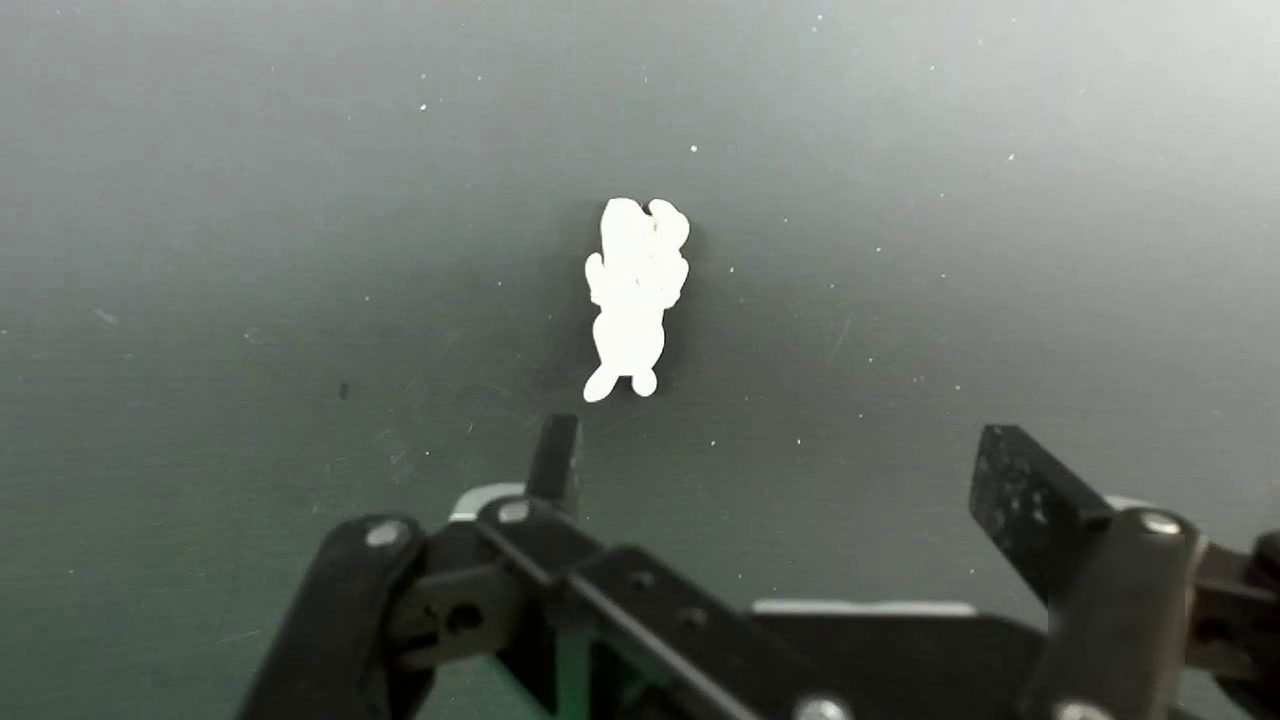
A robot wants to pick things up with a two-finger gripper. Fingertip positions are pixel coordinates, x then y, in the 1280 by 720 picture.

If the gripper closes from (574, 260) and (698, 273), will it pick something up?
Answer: Yes

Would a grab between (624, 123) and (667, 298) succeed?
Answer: No

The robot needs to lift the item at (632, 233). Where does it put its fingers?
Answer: [[571, 267], [698, 286]]

